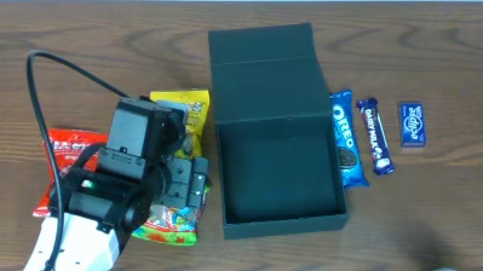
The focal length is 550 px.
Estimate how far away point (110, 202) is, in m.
0.513
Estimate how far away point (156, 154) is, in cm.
59.3
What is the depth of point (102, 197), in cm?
51.5
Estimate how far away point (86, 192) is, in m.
0.517
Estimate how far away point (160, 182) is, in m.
0.642
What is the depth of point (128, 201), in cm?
52.4
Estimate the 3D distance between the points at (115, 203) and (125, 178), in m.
0.063
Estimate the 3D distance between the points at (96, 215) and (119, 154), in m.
0.088
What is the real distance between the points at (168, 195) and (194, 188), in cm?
3.5
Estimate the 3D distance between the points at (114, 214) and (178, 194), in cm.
19.4
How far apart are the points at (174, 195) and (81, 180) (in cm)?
18.4
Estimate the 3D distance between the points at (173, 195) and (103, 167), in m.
0.140
